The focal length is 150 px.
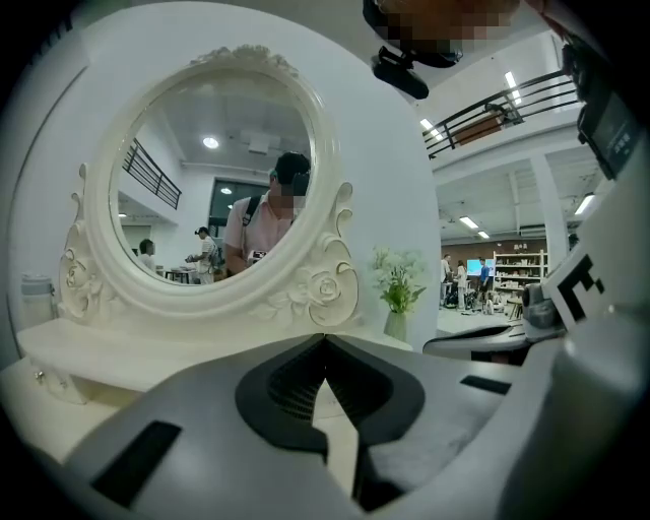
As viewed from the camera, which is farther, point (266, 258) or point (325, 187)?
point (325, 187)

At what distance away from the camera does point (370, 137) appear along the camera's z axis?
0.426 m

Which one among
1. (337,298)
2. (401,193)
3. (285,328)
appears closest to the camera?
(285,328)

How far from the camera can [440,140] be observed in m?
2.140

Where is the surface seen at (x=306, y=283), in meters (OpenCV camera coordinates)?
(-0.031, 0.046, 0.281)

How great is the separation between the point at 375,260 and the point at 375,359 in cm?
26.3

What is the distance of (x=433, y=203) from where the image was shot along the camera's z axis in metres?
0.625

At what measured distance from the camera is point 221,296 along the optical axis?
210 millimetres

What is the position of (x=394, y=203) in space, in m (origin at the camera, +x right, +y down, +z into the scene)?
(0.234, -0.183, 0.460)

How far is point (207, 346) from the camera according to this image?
0.199 metres

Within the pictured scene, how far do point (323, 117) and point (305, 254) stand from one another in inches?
13.76

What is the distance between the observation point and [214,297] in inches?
8.07

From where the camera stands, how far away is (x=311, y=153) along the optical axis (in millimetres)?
309

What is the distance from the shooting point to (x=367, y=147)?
1.362ft

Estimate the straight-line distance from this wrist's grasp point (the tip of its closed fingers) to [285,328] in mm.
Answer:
188

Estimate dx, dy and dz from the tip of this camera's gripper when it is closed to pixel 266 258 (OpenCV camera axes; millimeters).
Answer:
(-100, -55, 133)

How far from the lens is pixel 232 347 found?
0.704 feet

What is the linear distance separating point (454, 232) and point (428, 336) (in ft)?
18.726

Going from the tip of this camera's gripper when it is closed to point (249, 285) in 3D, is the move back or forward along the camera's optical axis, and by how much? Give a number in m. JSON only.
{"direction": "forward", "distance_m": 0.118}

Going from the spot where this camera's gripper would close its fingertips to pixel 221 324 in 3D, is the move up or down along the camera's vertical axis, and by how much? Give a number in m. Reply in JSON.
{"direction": "down", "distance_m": 0.056}

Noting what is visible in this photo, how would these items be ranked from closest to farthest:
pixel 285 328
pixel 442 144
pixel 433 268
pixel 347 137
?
pixel 285 328, pixel 347 137, pixel 433 268, pixel 442 144

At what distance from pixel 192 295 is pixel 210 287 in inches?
1.26

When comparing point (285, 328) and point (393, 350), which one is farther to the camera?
point (285, 328)

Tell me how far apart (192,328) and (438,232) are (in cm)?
92.3

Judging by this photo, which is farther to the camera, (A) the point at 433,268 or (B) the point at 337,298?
(A) the point at 433,268

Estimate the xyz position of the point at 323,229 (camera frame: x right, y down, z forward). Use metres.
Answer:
(0.001, -0.059, 0.293)

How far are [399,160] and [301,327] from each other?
2.143 feet
